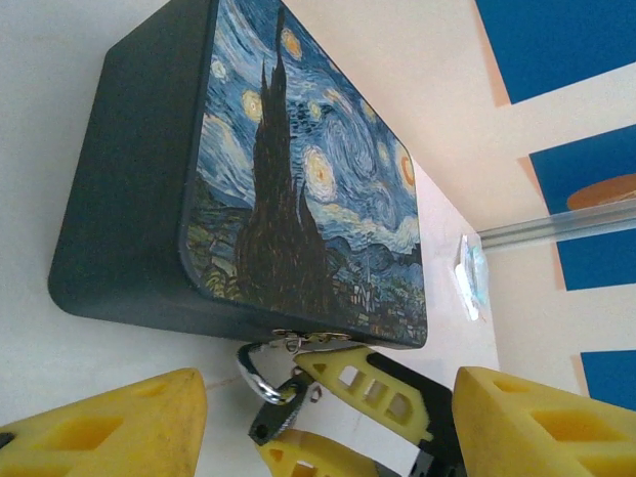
* **viewer distance to pixel <547, 372>:** 28 inches
* **d(pixel <551, 419>, pixel <355, 96>):** 7 inches
* **real distance pixel <49, 329> to pixel <312, 203>:** 4 inches
* **pixel <355, 96> camera distance:** 8 inches
